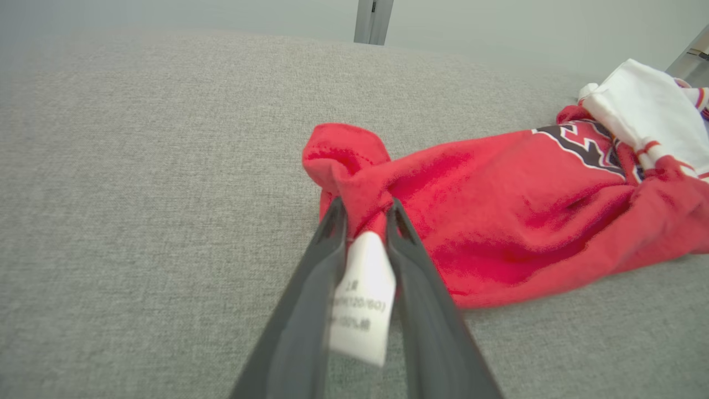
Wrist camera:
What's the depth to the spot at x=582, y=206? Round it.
6 in, roughly.
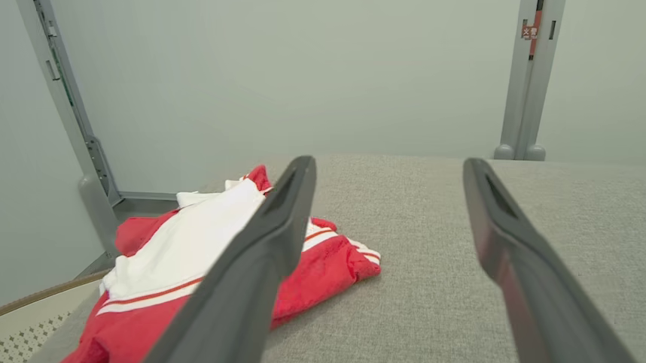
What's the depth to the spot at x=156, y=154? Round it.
37 in, roughly.
